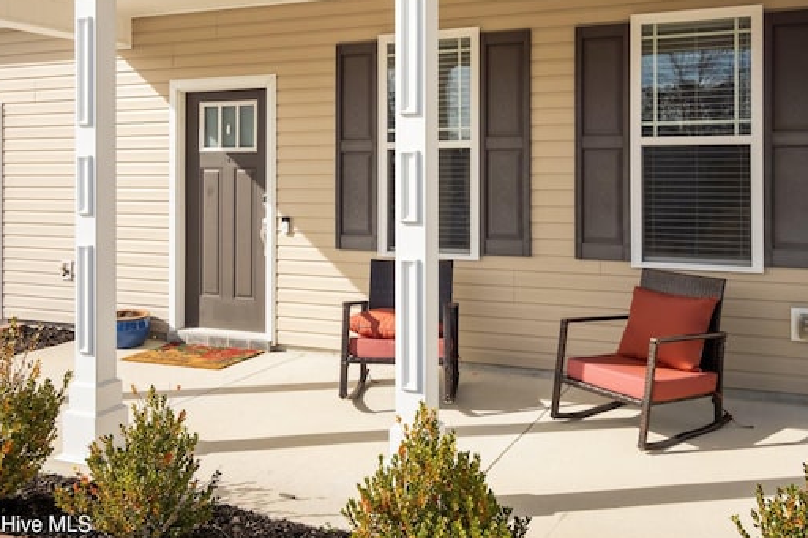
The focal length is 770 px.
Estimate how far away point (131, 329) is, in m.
6.09
